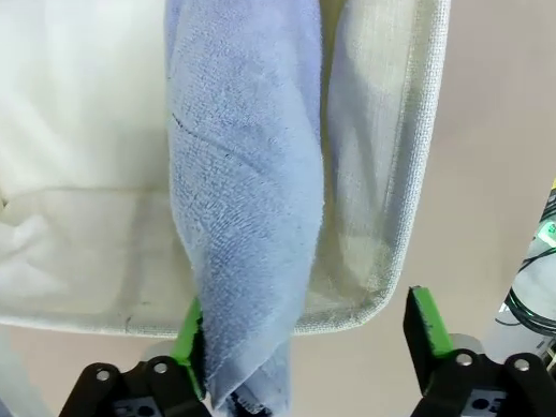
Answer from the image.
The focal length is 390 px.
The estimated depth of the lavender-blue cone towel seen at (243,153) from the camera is 13.5 centimeters.
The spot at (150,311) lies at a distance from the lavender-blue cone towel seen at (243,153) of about 10.9 centimeters.
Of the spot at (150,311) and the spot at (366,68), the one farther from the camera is the spot at (150,311).
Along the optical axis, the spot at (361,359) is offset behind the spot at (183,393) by 34.6 centimeters.
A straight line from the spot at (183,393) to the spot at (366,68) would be 15.1 centimeters long.
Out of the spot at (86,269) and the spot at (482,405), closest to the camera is the spot at (482,405).
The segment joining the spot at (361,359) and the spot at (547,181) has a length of 30.1 centimeters.
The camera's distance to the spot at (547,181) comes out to 35.7 centimeters.
